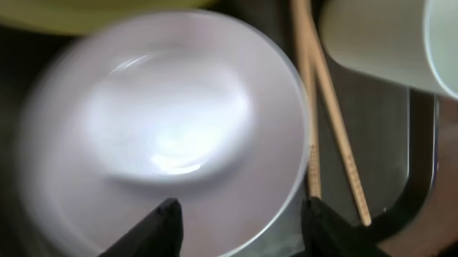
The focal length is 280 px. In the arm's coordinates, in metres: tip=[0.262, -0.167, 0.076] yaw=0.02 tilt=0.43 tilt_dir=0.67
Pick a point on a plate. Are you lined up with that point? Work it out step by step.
Plate: pixel (165, 116)
Spot straight below the gripper: (194, 147)
Error right in the picture ≈ -0.016 m
Error up in the picture ≈ 0.019 m
Picture right, in the arm's axes = (cos(yaw), sin(yaw)) = (cos(0.02), sin(0.02)) = (1.000, 0.020)
Picture up, in the arm's axes = (-sin(yaw), cos(yaw)) = (-0.020, 1.000)
Move = error right · picture right + error up · picture up = -0.016 · (1.000, 0.020) + 0.019 · (-0.020, 1.000) = (-0.016, 0.019) m
New position = tip + move = (0.262, -0.167) + (-0.016, 0.019) = (0.246, -0.148) m
Distance to move = √((-0.016)² + 0.019²) = 0.025 m
Lined up (within 0.02 m)? 0.025 ≥ 0.02, so no
